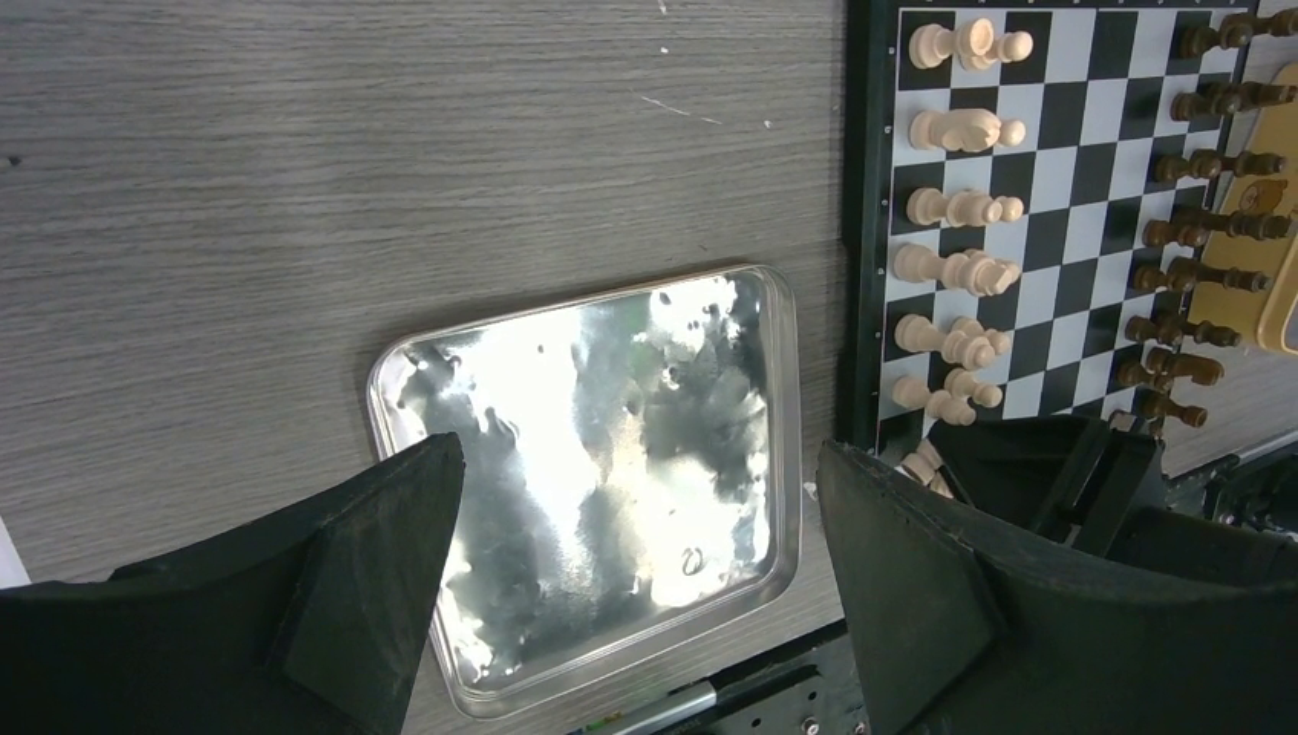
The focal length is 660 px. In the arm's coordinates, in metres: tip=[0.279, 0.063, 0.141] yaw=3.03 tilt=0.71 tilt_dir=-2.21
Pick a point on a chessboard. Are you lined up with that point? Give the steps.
Chessboard: at (1093, 88)
Spot straight below the gripper: (511, 334)
Error right in the image ≈ 0.303 m
Error up in the image ≈ 0.107 m
Image right, in the arm's axes = (cos(yaw), sin(yaw)) = (cos(3.03), sin(3.03)) = (-0.994, 0.111)
Image up, in the arm's axes = (-sin(yaw), cos(yaw)) = (-0.111, -0.994)
Move = error right × image right + error up × image up = 0.303 × (-0.994, 0.111) + 0.107 × (-0.111, -0.994) = (-0.313, -0.073) m
Goal = tip + move = (0.279, 0.063) + (-0.313, -0.073) = (-0.034, -0.010) m
Length of the move = √((-0.313)² + (-0.073)²) = 0.321 m
Lined up (within 0.02 m)? 0.321 ≥ 0.02, so no
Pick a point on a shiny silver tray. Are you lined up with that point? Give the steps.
Shiny silver tray: at (614, 397)
Spot straight below the gripper: (511, 334)
Error right in the image ≈ 0.045 m
Error up in the image ≈ -0.032 m
Image right, in the arm's axes = (cos(yaw), sin(yaw)) = (cos(3.03), sin(3.03)) = (-0.994, 0.111)
Image up, in the arm's axes = (-sin(yaw), cos(yaw)) = (-0.111, -0.994)
Move = error right × image right + error up × image up = 0.045 × (-0.994, 0.111) + (-0.032) × (-0.111, -0.994) = (-0.041, 0.037) m
Goal = tip + move = (0.279, 0.063) + (-0.041, 0.037) = (0.238, 0.100) m
Length of the move = √((-0.041)² + 0.037²) = 0.055 m
Lined up (within 0.02 m)? 0.055 ≥ 0.02, so no
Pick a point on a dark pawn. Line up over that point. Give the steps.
Dark pawn: at (1165, 233)
Spot straight below the gripper: (511, 334)
Error right in the image ≈ 0.381 m
Error up in the image ≈ 0.033 m
Image right, in the arm's axes = (cos(yaw), sin(yaw)) = (cos(3.03), sin(3.03)) = (-0.994, 0.111)
Image up, in the arm's axes = (-sin(yaw), cos(yaw)) = (-0.111, -0.994)
Move = error right × image right + error up × image up = 0.381 × (-0.994, 0.111) + 0.033 × (-0.111, -0.994) = (-0.382, 0.009) m
Goal = tip + move = (0.279, 0.063) + (-0.382, 0.009) = (-0.103, 0.072) m
Length of the move = √((-0.382)² + 0.009²) = 0.382 m
Lined up already (within 0.02 m)? 0.382 ≥ 0.02, so no
